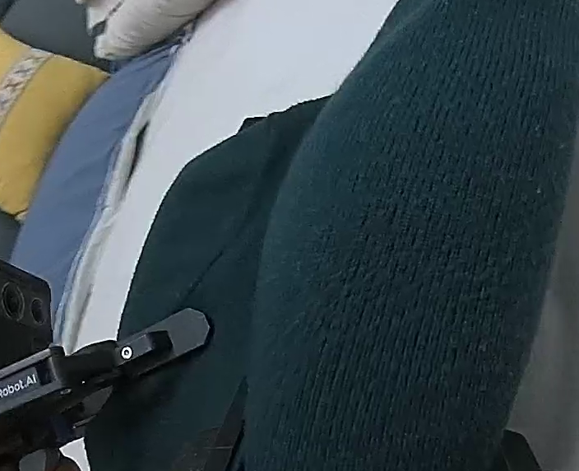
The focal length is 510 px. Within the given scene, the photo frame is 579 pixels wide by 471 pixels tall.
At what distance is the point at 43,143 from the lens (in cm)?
101.9

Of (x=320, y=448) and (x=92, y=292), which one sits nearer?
(x=320, y=448)

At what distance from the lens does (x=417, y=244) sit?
0.279 feet

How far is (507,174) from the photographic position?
0.086 metres

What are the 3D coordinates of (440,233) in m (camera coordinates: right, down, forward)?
(0.026, 0.000, 0.085)

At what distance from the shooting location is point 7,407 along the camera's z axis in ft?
0.563

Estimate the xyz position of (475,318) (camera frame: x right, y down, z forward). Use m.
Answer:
(0.031, 0.014, 0.082)

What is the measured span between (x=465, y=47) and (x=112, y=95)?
3.070ft

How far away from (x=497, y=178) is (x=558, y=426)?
94 millimetres

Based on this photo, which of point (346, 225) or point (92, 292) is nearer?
point (346, 225)

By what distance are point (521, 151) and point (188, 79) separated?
67.3cm

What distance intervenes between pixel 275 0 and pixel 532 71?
19.57 inches

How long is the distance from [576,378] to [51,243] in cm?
89.4

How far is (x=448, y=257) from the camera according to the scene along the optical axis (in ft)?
0.275

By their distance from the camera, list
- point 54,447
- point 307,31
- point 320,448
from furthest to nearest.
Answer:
point 307,31 > point 54,447 > point 320,448

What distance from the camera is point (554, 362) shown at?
0.142 metres

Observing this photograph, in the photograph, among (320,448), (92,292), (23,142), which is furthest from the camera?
(23,142)

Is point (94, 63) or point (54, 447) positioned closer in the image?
point (54, 447)

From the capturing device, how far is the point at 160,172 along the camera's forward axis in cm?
62.7

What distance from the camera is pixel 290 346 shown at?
8.9 centimetres

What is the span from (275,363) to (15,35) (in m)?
1.455

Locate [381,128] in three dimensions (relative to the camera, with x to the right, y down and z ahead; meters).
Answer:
(0.017, -0.020, 0.093)

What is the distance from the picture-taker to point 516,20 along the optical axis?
9.5cm
